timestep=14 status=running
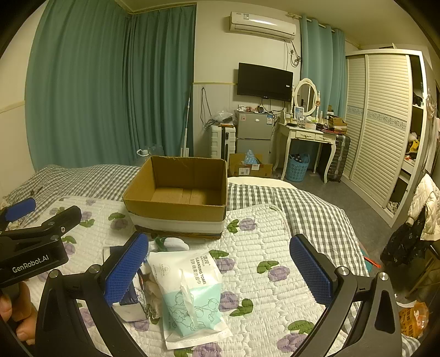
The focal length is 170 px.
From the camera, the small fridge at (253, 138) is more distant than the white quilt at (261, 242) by 148.7 centimetres.
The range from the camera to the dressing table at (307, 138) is 178.6 centimetres.
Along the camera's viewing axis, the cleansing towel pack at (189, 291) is 20.1 centimetres out.
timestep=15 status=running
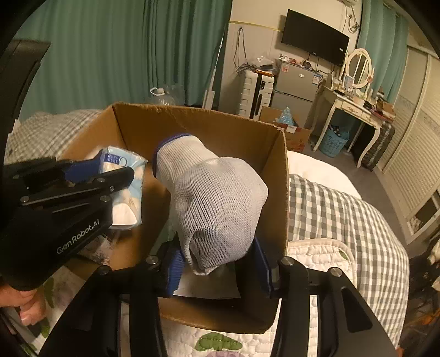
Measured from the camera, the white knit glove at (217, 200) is 8.6 centimetres away.
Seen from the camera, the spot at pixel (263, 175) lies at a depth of 19.1 centimetres.
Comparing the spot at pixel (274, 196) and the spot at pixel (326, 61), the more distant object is the spot at pixel (326, 61).
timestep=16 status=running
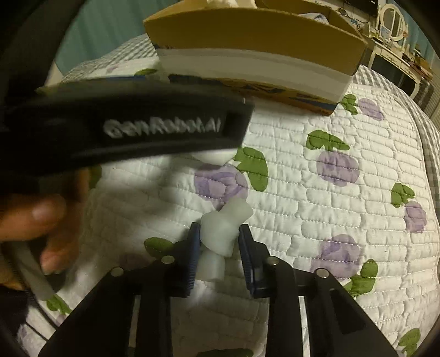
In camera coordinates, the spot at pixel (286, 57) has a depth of 11.3 centimetres.
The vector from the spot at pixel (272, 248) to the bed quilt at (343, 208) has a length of 7.3 centimetres.
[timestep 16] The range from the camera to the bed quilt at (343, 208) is 11.7 centimetres.
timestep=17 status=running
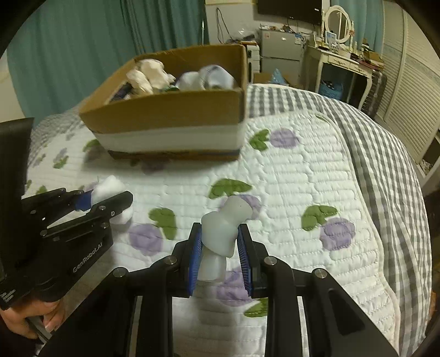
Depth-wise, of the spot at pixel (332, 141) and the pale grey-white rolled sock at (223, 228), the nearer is the pale grey-white rolled sock at (223, 228).
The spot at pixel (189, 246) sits 8.6 centimetres from the camera.
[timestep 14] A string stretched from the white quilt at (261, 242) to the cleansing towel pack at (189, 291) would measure 21.7 centimetres.
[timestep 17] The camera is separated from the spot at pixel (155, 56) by 24.0 centimetres.
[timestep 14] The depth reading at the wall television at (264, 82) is 180.8 centimetres.
